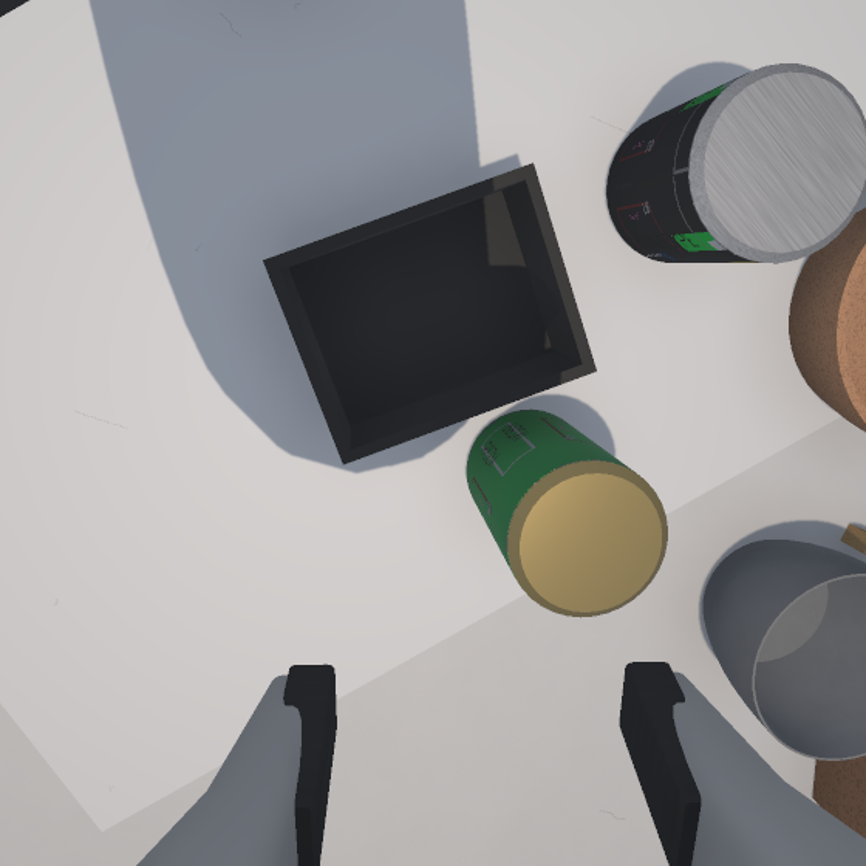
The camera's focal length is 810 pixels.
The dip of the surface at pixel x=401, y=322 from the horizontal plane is 0 deg.
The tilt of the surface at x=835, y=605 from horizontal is 72 deg.
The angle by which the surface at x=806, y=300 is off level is 79 deg.
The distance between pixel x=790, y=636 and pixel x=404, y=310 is 29.6 cm.
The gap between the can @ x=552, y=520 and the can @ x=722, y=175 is 9.4 cm.
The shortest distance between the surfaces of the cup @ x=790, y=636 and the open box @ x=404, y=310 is 14.2 cm.
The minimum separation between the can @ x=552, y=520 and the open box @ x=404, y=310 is 1.8 cm.
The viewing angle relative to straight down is 13 deg.
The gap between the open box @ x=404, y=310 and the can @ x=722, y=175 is 4.4 cm.
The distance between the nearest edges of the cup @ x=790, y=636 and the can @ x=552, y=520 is 8.4 cm.
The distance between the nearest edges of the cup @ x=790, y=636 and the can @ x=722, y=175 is 15.3 cm.
